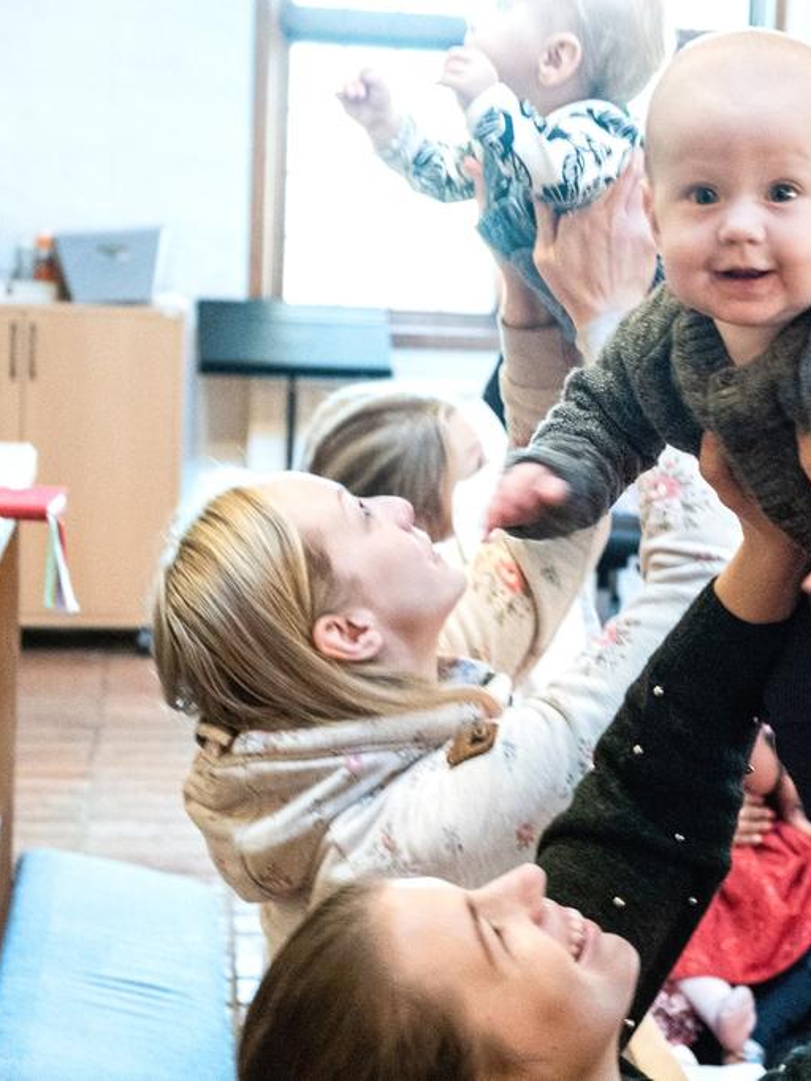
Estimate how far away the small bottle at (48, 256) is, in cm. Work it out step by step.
Endpoints: (45, 233), (46, 282)
Real span ~ 17.3 cm
Apparent span = sqrt((46 - 45)**2 + (282 - 233)**2) = 49 px
Focal length ~ 1950 px
Distance = focal length * real span / apparent span = 1950 * 17.3 / 49 = 688.5 cm
